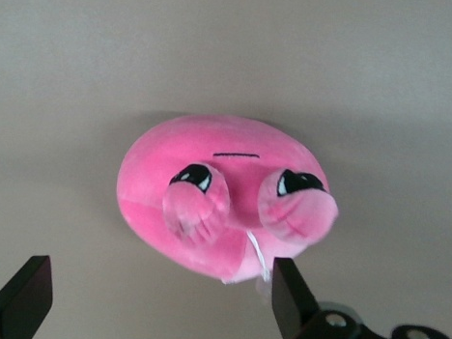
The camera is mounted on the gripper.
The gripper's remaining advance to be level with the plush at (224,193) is 3.1 inches.
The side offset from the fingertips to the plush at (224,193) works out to 1.4 inches to the right.
